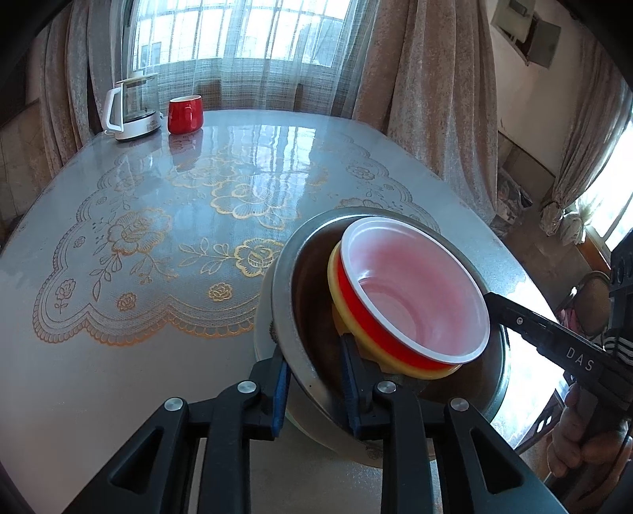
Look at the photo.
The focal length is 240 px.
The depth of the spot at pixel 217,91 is 29.2 inches.
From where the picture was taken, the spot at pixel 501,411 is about 6.6 inches away.
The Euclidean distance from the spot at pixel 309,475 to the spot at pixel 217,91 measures 46.2 inches.
